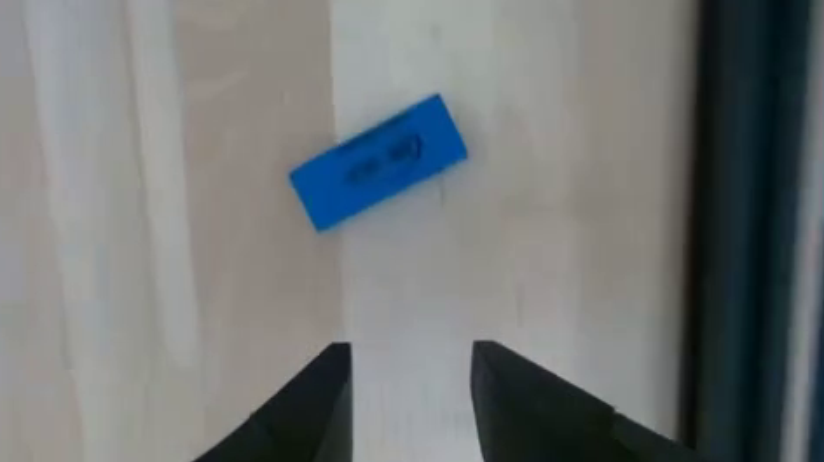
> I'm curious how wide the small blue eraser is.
0.8 in
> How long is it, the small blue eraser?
1.9 in
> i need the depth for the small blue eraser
6.2 in
